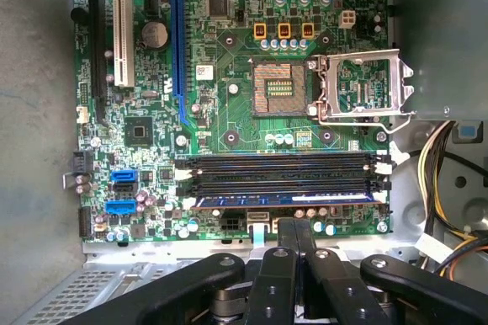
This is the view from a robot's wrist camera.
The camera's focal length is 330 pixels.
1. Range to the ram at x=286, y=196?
Estimated at 0.247 metres.
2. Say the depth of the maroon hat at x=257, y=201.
I can't spot any maroon hat.
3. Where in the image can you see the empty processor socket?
x=273, y=85
